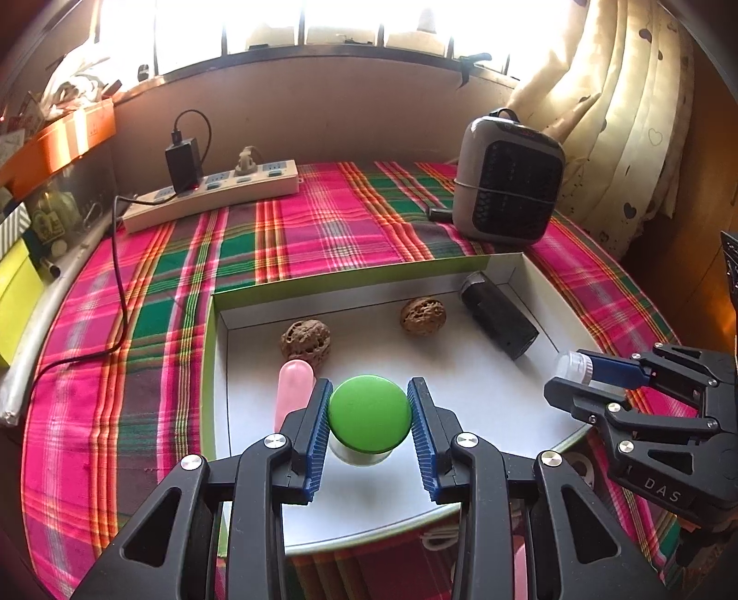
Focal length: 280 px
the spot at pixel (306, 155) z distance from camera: 17.9 in
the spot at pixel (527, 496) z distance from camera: 2.4 in
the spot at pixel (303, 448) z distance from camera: 3.0 in
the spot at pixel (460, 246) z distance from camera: 10.6 in
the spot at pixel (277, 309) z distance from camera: 7.1 in
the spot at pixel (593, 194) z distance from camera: 20.2 in
